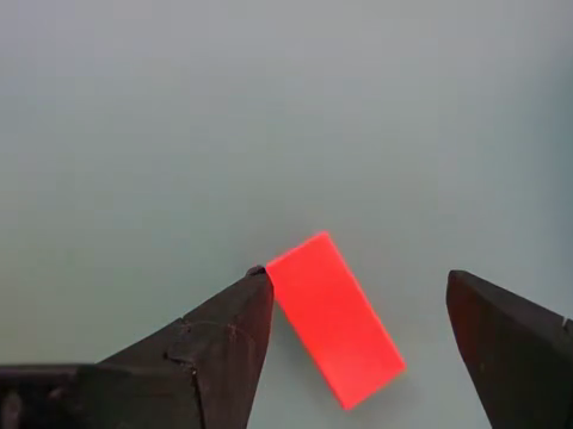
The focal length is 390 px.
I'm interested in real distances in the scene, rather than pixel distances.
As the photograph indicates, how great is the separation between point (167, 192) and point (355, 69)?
95 mm

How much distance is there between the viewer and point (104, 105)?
15.7 cm

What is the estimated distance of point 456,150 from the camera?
169 mm

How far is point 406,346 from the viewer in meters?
0.158

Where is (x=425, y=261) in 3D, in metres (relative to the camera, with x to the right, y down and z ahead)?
(0.061, 0.020, 0.162)

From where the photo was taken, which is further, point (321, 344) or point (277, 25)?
point (277, 25)

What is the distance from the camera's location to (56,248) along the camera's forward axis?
0.150 m

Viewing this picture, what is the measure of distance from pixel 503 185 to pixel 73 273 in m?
0.183

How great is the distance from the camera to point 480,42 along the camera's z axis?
0.175 meters

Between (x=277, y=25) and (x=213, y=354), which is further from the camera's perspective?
(x=277, y=25)

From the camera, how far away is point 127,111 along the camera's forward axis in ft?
0.516

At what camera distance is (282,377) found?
0.152 meters

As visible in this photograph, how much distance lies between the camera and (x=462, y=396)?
0.158 m

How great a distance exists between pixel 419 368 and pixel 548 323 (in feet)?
0.333

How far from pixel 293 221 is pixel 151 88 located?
77 mm

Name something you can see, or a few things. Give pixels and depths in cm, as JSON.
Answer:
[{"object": "orange-red block", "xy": [333, 318], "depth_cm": 13.7}]

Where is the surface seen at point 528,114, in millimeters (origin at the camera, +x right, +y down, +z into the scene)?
(116, -48, 174)

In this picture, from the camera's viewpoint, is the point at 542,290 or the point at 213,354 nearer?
the point at 213,354
